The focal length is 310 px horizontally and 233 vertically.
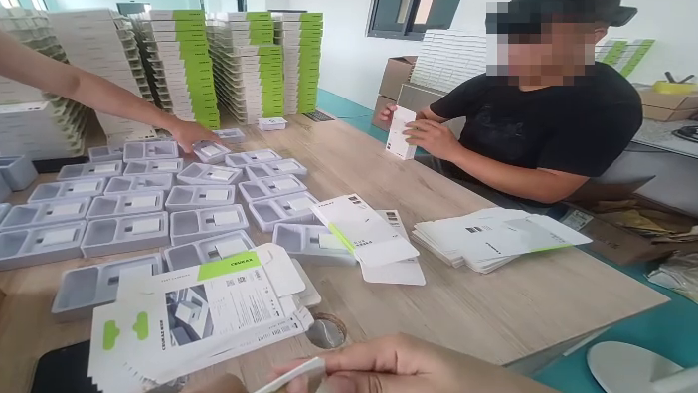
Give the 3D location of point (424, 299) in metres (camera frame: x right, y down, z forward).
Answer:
(0.098, 0.192, 0.519)

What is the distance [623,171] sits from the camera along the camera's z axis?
189.5 cm

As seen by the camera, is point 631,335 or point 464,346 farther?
point 631,335

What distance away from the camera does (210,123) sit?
93.5 centimetres

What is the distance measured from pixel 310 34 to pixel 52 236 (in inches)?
41.77

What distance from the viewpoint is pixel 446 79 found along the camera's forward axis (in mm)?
2087

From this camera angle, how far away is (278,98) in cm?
101.8

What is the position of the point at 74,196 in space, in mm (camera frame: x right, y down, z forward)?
(-584, 7, 549)

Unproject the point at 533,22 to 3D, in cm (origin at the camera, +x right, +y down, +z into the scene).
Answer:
(41.6, -54.0, 77.3)

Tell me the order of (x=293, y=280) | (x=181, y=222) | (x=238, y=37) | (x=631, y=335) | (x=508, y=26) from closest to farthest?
(x=293, y=280)
(x=181, y=222)
(x=508, y=26)
(x=238, y=37)
(x=631, y=335)

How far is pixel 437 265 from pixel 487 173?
1.296 feet

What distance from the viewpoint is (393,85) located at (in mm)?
2465

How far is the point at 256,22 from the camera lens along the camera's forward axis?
34.20 inches

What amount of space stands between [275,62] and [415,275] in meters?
0.913

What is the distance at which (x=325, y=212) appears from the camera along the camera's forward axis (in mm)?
573

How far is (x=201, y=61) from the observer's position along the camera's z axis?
77.7 cm

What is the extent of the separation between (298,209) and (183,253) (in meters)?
0.241

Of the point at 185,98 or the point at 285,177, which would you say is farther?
the point at 185,98

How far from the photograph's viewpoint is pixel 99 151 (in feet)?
2.366

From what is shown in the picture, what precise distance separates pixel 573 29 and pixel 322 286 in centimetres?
89.2

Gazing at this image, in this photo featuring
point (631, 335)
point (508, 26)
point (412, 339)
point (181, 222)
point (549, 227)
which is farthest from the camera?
point (631, 335)

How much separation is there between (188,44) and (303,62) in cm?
42.7
